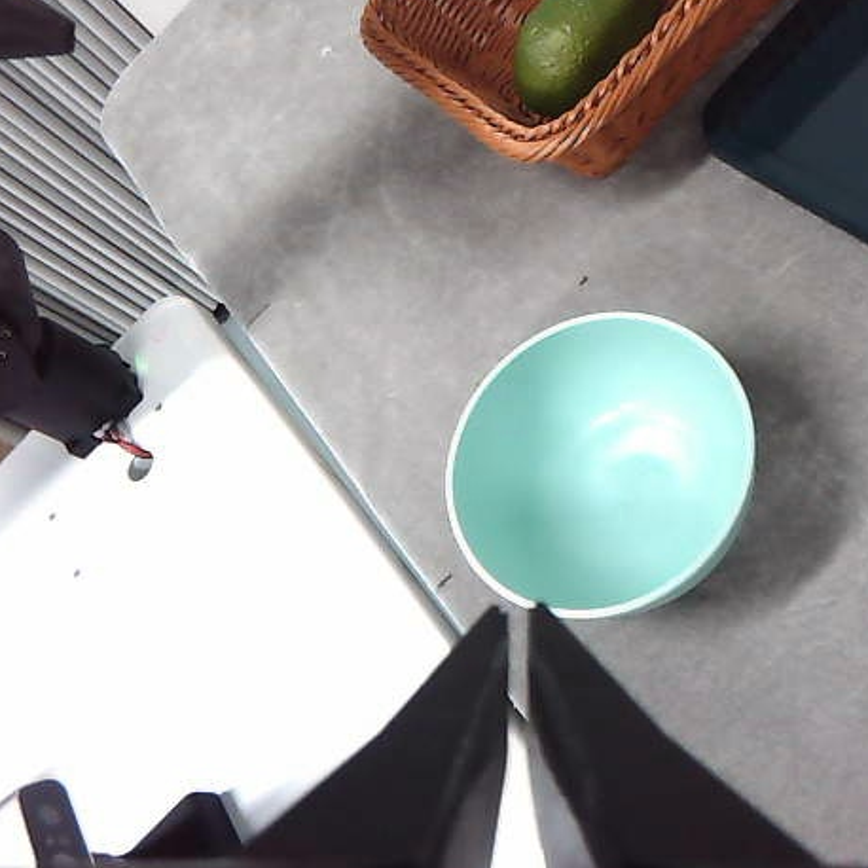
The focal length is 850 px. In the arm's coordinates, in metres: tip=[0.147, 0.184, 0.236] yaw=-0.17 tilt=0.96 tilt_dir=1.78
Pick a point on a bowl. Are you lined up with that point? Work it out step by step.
Bowl: pixel (597, 461)
Going straight down, the gripper lands at: (805, 782)
Offset right in the image ≈ -0.065 m
Offset up in the image ≈ 0.130 m
Image right, in the arm's axes = (cos(yaw), sin(yaw)) = (cos(-0.17), sin(-0.17)) = (0.986, -0.169)
Image up, in the arm's axes = (-sin(yaw), cos(yaw)) = (0.169, 0.986)
Move = offset right · image right + offset up · image up = -0.065 · (0.986, -0.169) + 0.130 · (0.169, 0.986) = (-0.042, 0.139) m
Target = tip + move = (0.147, 0.184) + (-0.042, 0.139) = (0.105, 0.323) m
Length of the move = √((-0.042)² + 0.139²) = 0.145 m
Lined up (within 0.02 m)? 0.145 ≥ 0.02, so no
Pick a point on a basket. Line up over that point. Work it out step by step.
Basket: pixel (613, 118)
Going straight down, the gripper lands at: (805, 782)
Offset right in the image ≈ -0.029 m
Offset up in the image ≈ 0.266 m
Image right, in the arm's axes = (cos(yaw), sin(yaw)) = (cos(-0.17), sin(-0.17)) = (0.986, -0.169)
Image up, in the arm's axes = (-sin(yaw), cos(yaw)) = (0.169, 0.986)
Move = offset right · image right + offset up · image up = -0.029 · (0.986, -0.169) + 0.266 · (0.169, 0.986) = (0.016, 0.267) m
Target = tip + move = (0.147, 0.184) + (0.016, 0.267) = (0.163, 0.451) m
Length of the move = √(0.016² + 0.267²) = 0.267 m
Lined up before moving (within 0.02 m)? 0.267 ≥ 0.02, so no
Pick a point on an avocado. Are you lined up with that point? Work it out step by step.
Avocado: pixel (578, 33)
Going straight down, the gripper lands at: (805, 782)
Offset right in the image ≈ -0.040 m
Offset up in the image ≈ 0.315 m
Image right, in the arm's axes = (cos(yaw), sin(yaw)) = (cos(-0.17), sin(-0.17)) = (0.986, -0.169)
Image up, in the arm's axes = (-sin(yaw), cos(yaw)) = (0.169, 0.986)
Move = offset right · image right + offset up · image up = -0.040 · (0.986, -0.169) + 0.315 · (0.169, 0.986) = (0.014, 0.317) m
Target = tip + move = (0.147, 0.184) + (0.014, 0.317) = (0.161, 0.501) m
Length of the move = √(0.014² + 0.317²) = 0.317 m
Lined up (within 0.02 m)? 0.317 ≥ 0.02, so no
